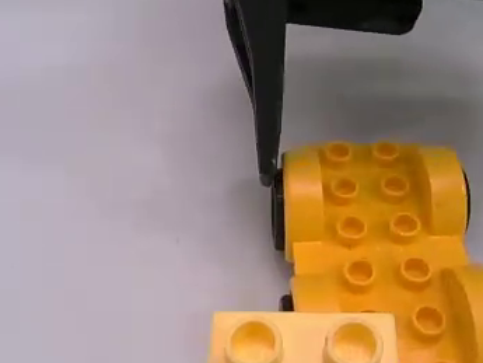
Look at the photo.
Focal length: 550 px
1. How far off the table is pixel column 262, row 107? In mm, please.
50 mm.
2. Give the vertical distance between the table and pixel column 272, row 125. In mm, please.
46 mm.
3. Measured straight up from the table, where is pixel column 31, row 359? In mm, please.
0 mm.
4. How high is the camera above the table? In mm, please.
150 mm.
